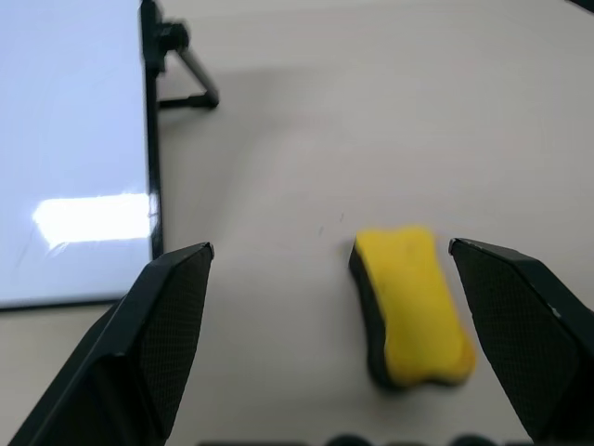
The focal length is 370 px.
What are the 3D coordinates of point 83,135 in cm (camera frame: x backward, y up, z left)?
(-17.4, 4.2, 10.0)

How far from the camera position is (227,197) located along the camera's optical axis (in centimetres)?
20.6

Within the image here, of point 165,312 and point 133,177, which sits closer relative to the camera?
point 165,312

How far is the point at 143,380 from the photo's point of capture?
61mm

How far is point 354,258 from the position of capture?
178mm

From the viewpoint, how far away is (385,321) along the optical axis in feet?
0.492

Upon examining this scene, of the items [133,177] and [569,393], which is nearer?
[569,393]

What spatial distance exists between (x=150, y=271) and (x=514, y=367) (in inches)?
3.03

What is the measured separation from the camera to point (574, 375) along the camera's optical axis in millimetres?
60

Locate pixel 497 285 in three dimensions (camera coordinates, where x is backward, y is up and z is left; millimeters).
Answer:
(-80, -14, -45)

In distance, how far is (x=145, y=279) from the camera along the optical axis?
0.236ft

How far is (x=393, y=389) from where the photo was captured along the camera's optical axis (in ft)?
0.501

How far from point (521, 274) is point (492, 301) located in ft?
0.043

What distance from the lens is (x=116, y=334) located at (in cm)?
6.0

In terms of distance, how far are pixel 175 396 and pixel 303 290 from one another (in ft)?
0.351

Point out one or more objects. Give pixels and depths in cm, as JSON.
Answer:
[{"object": "small yellow oblong eraser", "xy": [410, 301], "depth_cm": 15.4}]

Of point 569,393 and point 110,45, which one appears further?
point 110,45

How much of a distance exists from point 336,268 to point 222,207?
2.76 inches
